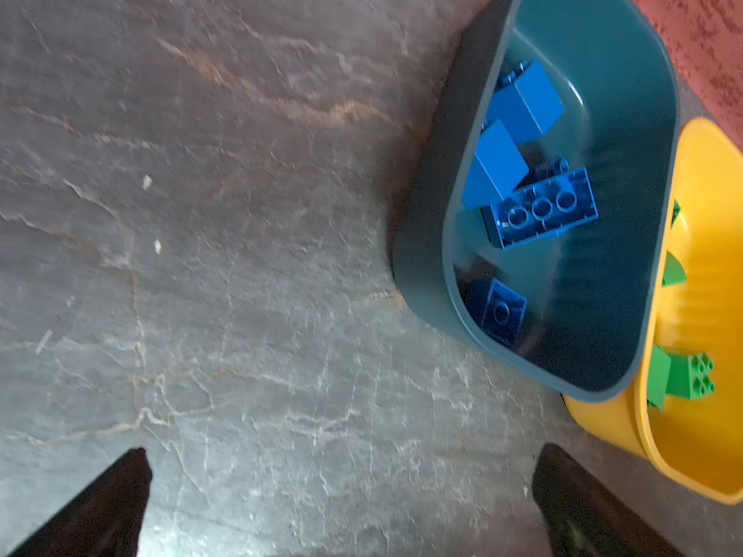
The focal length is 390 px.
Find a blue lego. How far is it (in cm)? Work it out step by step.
Pixel: (495, 304)
Edges: (468, 291), (521, 326)
Apparent span = sqrt((521 - 468)^2 + (326 - 291)^2) = 64 px
Actual span: about 3.9 cm
Depth = focal length * actual span / apparent span = 390 * 3.9 / 64 = 23.8 cm
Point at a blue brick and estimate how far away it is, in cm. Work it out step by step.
Pixel: (553, 205)
Edges: (486, 227), (592, 194)
Apparent span = sqrt((592 - 486)^2 + (227 - 194)^2) = 111 px
Actual span: about 7.2 cm
Depth = focal length * actual span / apparent span = 390 * 7.2 / 111 = 25.3 cm
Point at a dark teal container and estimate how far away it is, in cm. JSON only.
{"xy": [564, 19], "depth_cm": 28.1}
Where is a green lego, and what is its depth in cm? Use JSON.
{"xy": [689, 377], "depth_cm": 30.3}
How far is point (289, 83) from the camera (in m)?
0.223
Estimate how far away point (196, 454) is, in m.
0.188
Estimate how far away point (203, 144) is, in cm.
20.1
